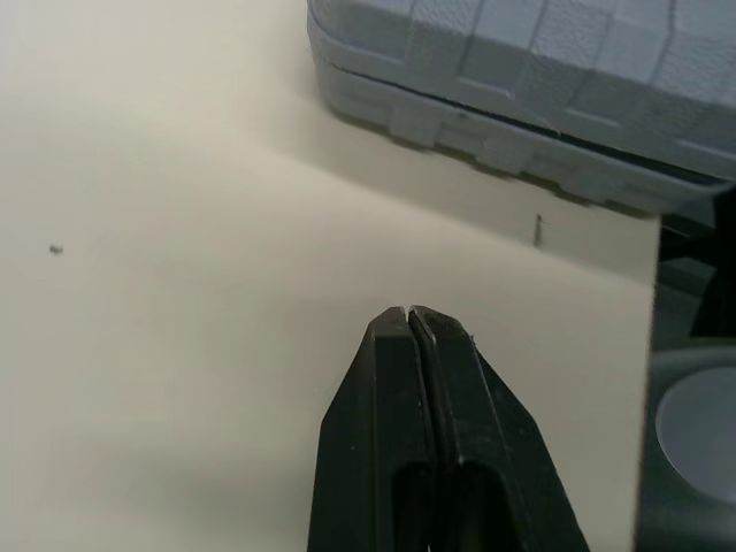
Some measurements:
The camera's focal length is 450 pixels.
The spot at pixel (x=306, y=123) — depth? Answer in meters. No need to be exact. 0.13 meters
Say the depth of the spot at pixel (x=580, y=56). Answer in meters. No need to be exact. 0.09 meters
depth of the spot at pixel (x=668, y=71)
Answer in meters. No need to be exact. 0.09 meters
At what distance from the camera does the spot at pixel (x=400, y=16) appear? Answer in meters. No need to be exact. 0.09 meters
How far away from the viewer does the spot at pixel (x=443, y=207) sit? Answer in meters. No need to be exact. 0.13 meters
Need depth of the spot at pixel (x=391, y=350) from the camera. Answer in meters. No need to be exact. 0.07 meters
